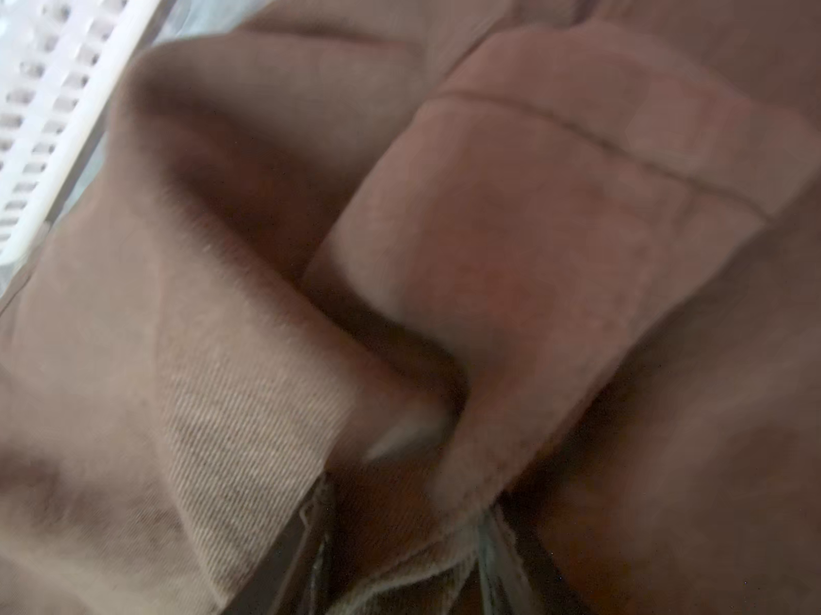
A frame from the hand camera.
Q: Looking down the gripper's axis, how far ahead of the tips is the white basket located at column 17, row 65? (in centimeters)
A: Approximately 6.7 cm.
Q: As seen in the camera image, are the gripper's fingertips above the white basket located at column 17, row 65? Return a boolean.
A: False.
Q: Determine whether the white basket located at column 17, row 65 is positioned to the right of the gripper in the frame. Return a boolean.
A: false
